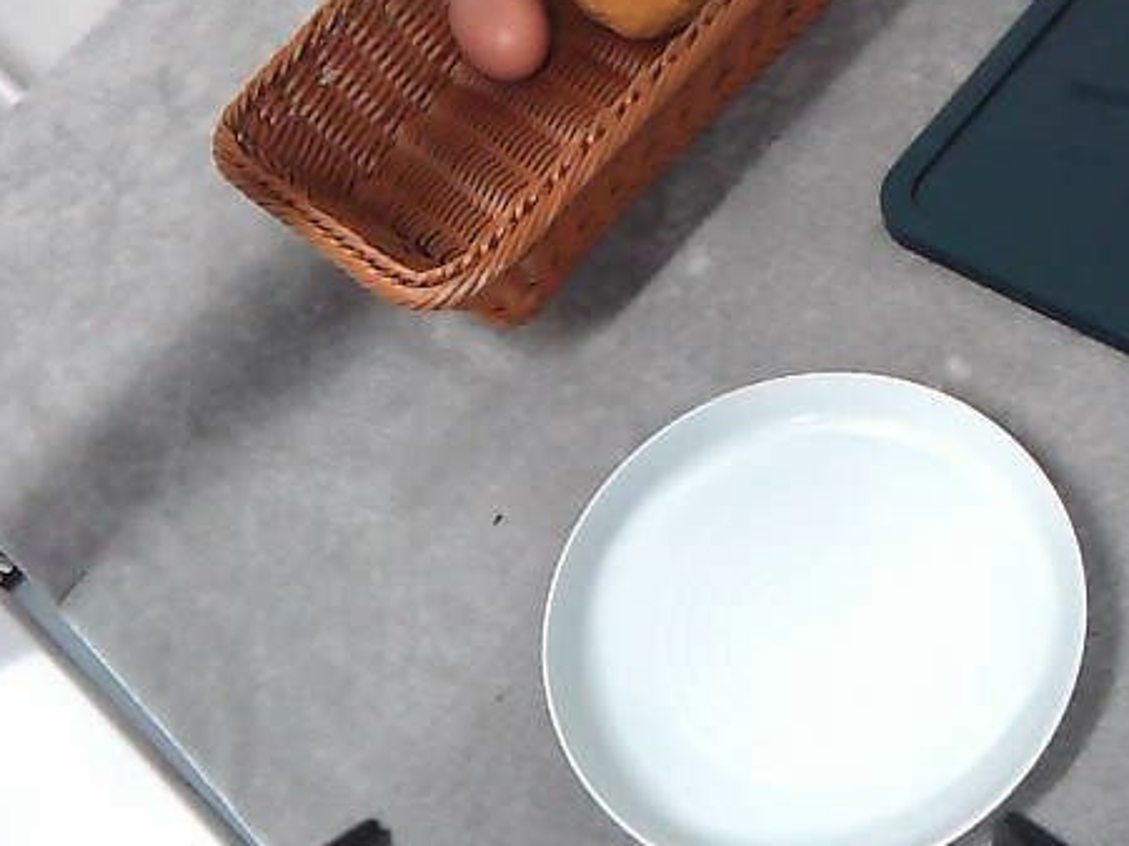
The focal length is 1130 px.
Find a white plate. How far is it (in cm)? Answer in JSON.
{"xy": [812, 624], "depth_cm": 39.1}
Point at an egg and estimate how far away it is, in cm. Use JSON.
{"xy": [501, 48], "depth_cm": 50.4}
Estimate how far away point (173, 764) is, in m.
0.464
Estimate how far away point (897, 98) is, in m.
0.478
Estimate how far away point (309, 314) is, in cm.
53.8
